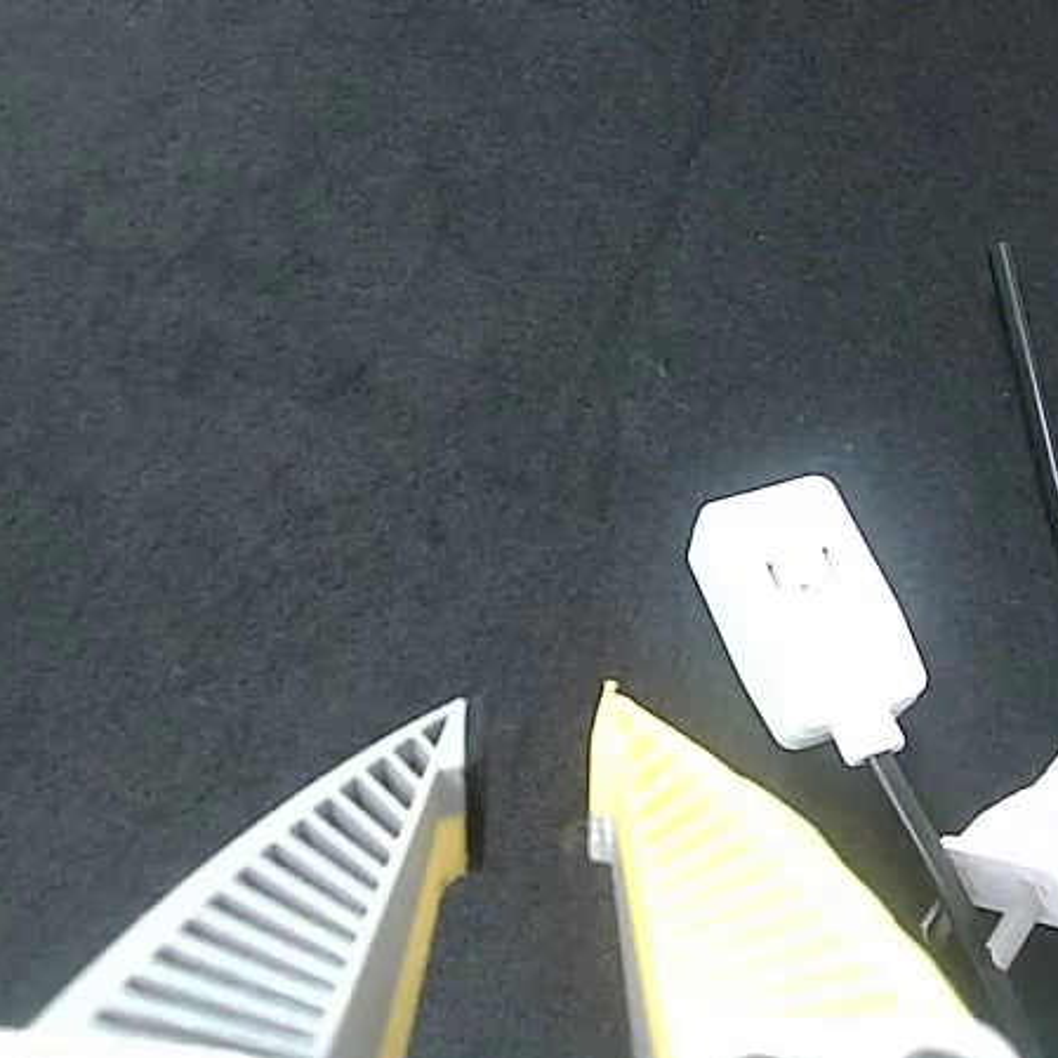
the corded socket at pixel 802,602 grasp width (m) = 0.03
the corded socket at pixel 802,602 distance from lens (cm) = 20
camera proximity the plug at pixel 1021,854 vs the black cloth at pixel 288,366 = plug
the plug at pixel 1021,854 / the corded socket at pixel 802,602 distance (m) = 0.06
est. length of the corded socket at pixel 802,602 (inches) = 2
